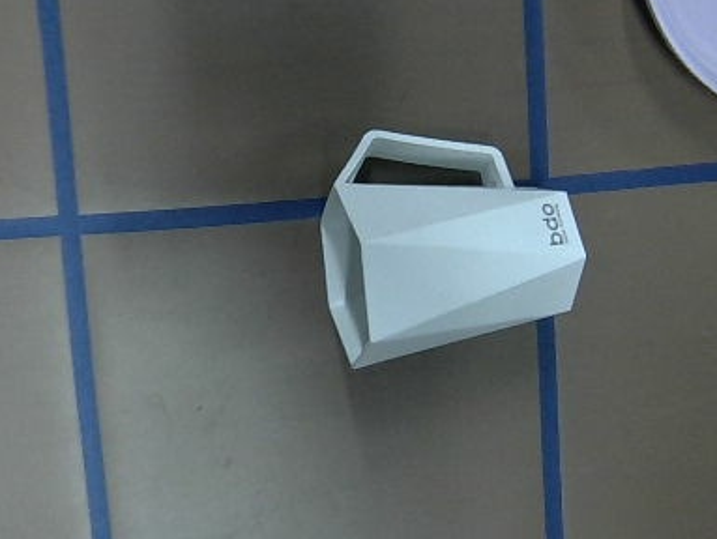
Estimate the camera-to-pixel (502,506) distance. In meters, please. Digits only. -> 0.460
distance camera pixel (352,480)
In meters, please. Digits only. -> 0.437
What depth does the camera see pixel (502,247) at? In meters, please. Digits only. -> 0.375
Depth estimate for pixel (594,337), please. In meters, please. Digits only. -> 0.465
